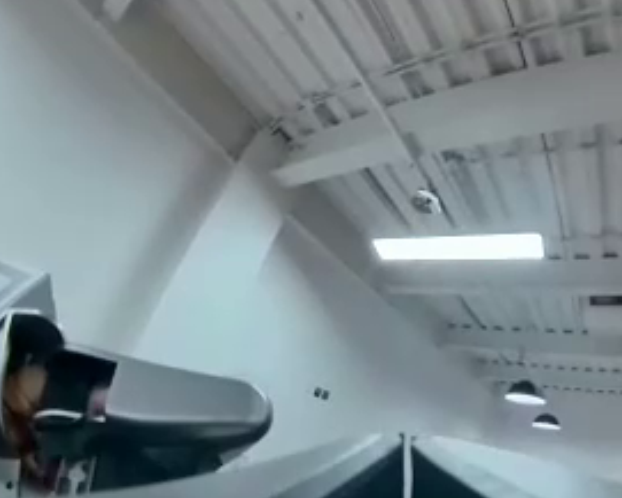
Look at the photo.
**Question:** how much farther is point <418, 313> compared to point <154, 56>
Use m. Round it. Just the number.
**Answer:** 2.2

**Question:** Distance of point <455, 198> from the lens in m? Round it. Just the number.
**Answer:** 2.5

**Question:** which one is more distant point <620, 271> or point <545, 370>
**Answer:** point <545, 370>

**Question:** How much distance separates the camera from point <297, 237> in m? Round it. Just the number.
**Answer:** 3.3

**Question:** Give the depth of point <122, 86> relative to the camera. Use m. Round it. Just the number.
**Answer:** 2.2

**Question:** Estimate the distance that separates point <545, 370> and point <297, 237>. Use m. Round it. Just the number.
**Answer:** 4.6

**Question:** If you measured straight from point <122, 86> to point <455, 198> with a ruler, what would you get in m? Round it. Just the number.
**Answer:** 2.6

